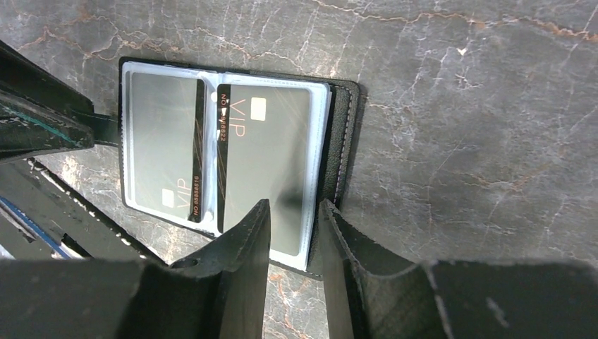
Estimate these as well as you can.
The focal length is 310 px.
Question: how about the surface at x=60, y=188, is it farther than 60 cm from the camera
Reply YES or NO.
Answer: NO

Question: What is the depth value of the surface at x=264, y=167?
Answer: roughly 15.9 cm

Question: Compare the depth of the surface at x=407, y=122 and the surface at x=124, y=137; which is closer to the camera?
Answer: the surface at x=407, y=122

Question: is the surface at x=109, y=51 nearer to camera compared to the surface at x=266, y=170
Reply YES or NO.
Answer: NO

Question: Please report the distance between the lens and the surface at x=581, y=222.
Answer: roughly 11.6 cm

